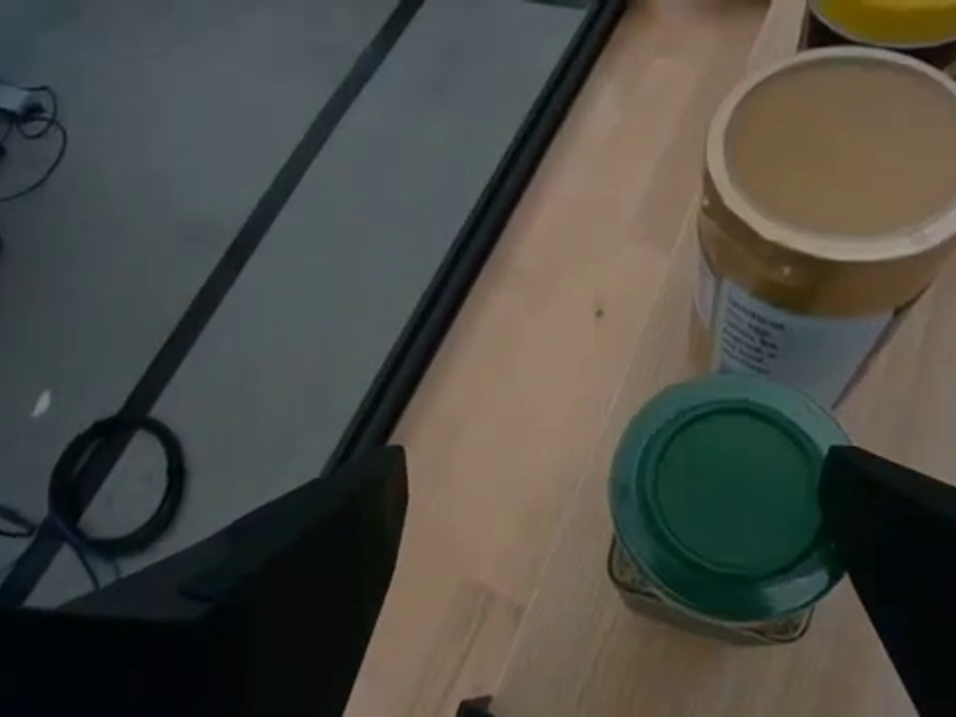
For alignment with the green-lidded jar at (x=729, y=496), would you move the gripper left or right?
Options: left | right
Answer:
right
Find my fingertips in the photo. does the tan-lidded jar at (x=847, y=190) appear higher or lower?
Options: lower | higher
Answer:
higher
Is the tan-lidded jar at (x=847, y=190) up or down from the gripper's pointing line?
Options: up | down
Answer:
up
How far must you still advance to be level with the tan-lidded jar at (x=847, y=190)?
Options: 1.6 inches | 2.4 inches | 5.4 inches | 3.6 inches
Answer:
1.6 inches
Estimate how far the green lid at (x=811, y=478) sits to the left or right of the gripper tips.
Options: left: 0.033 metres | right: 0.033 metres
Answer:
right: 0.033 metres
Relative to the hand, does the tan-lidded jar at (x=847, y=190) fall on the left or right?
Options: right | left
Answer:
right
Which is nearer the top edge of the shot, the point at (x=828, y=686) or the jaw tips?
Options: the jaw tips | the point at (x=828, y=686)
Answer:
the jaw tips
